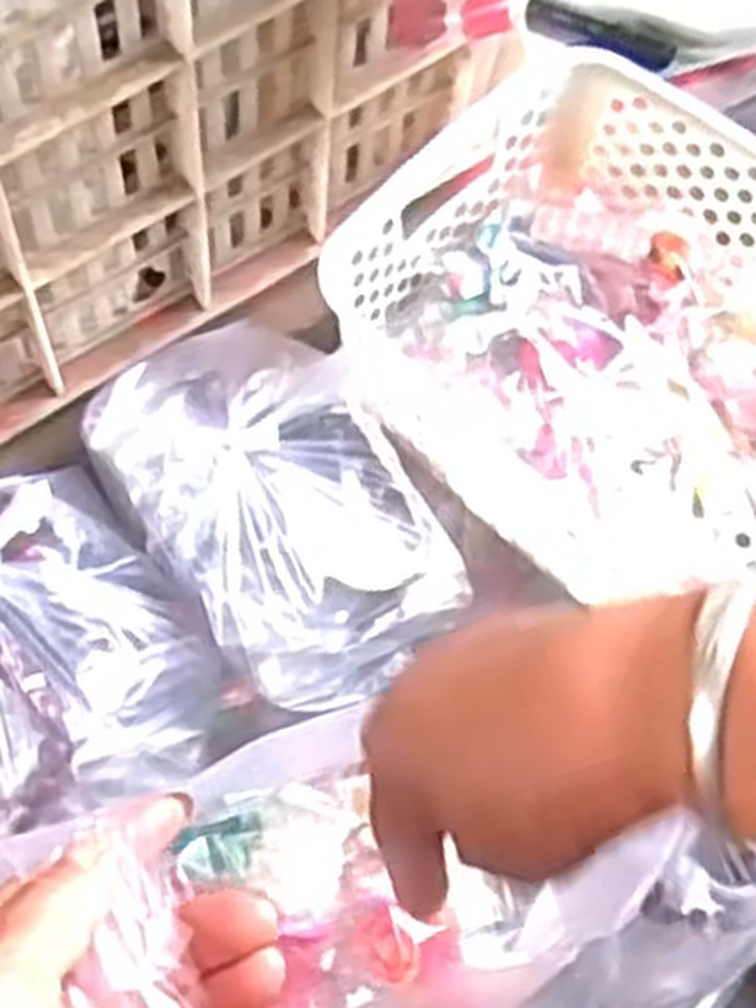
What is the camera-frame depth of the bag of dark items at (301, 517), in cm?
58.5
